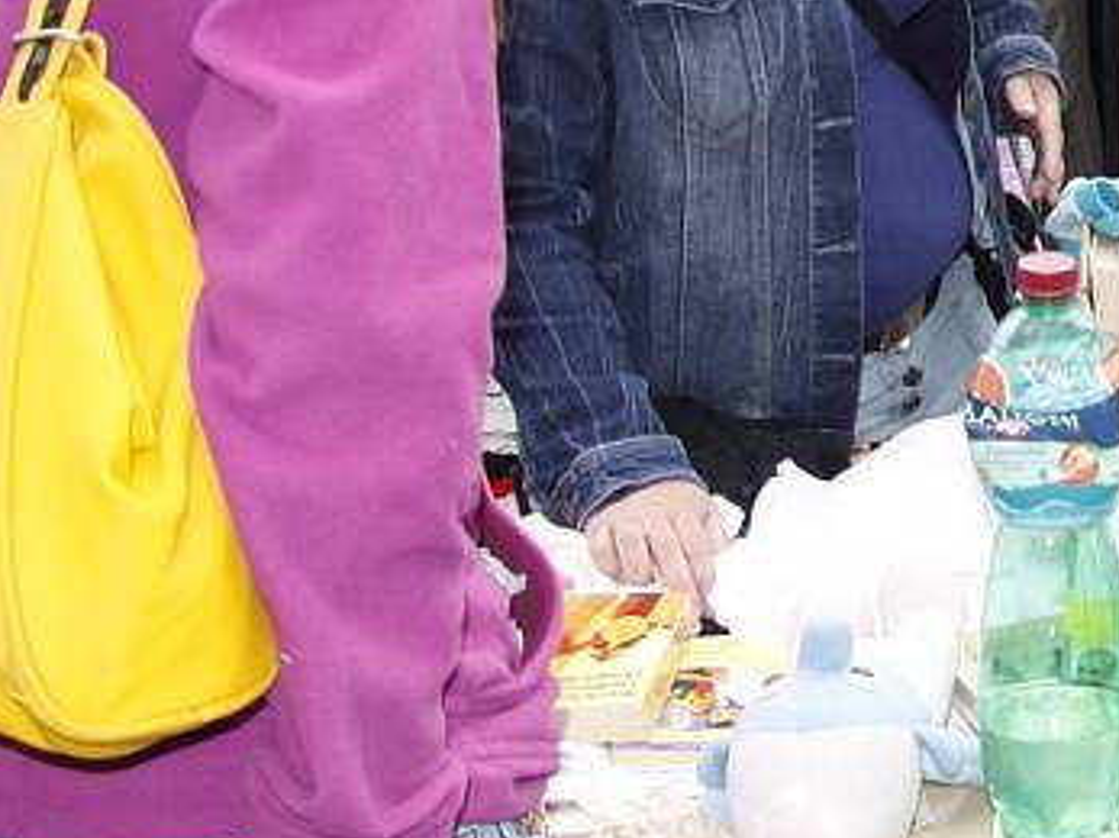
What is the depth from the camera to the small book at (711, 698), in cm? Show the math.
Edge pixels: (610, 748), (789, 649)
Real span across the line of sight ~ 17.6 cm
Span in the image = sqrt((789 - 610)**2 + (748 - 649)**2) = 205 px
Focal length ~ 2790 px
Distance = focal length * real span / span in the image = 2790 * 17.6 / 205 = 239.5 cm
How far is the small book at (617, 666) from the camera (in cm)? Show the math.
Edge pixels: (622, 589), (622, 742)
Real span across the line of sight ~ 13.4 cm
Span in the image = 742 - 589 = 153 px
Distance = focal length * real span / span in the image = 2790 * 13.4 / 153 = 244.4 cm
